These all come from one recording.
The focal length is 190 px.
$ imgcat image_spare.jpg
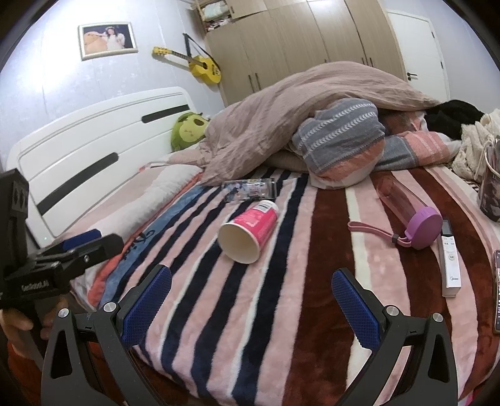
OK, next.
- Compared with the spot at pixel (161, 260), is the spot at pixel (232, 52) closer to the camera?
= Nope
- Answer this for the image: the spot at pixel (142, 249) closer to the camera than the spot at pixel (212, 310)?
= Nope
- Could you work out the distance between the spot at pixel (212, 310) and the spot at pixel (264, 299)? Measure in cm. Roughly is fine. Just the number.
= 9
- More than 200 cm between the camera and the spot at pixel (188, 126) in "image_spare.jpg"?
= Nope
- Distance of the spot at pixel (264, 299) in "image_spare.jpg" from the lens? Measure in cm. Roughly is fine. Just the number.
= 26
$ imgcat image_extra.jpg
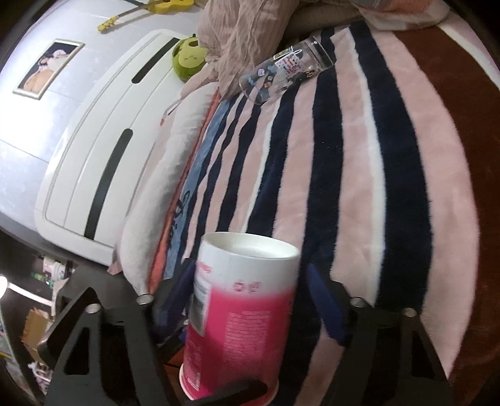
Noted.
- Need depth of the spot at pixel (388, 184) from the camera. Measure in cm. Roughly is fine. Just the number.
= 10
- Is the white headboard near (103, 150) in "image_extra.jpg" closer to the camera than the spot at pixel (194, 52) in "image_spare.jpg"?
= Yep
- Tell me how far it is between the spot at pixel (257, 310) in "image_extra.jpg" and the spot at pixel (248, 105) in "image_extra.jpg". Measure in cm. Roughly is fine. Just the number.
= 36
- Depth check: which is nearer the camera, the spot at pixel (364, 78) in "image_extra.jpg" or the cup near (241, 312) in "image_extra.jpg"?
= cup near (241, 312) in "image_extra.jpg"
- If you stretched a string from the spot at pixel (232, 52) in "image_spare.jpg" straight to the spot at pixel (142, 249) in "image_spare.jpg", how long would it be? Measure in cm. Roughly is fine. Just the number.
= 228
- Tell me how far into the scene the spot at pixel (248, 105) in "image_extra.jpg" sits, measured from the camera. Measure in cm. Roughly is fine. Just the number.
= 34
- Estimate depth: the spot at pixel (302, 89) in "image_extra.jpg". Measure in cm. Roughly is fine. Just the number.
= 22
